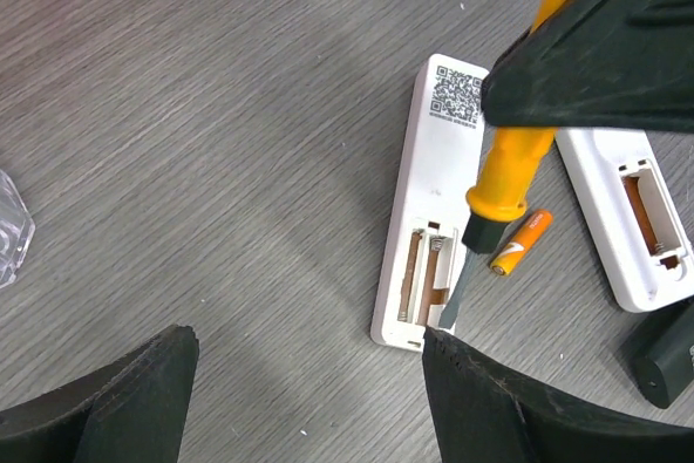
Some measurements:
Suppose the right side of the image were blacked out. Would the screwdriver at pixel (504, 183) be hidden?

yes

A rangefinder aimed at the screwdriver at pixel (504, 183) accidentally measured the white remote at pixel (424, 176) instead. Is the resulting reading for the screwdriver at pixel (504, 183) too low or too high?

too high

In a depth image where larger numbers mean farther from the camera, which would have the smaller value, the screwdriver at pixel (504, 183) or the white remote at pixel (424, 176)?

the screwdriver

